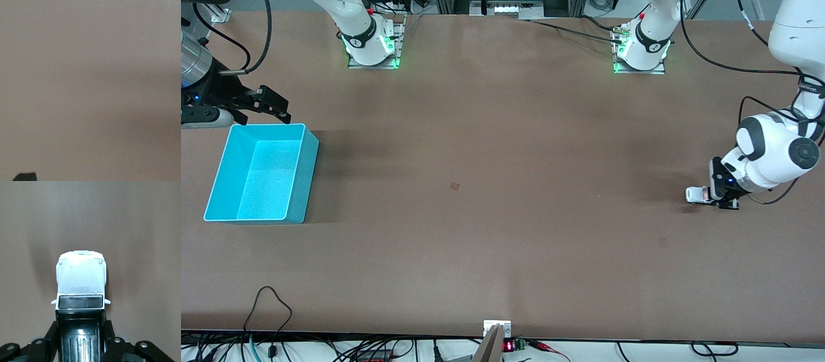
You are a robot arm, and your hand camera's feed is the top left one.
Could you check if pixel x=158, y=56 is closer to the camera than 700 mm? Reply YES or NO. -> YES.
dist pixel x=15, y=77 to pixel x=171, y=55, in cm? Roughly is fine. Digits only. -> 25
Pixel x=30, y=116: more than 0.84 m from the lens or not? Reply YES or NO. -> NO.
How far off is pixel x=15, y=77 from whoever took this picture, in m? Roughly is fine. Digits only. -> 0.63
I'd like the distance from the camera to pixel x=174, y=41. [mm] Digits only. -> 554
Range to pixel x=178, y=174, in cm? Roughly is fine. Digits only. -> 61
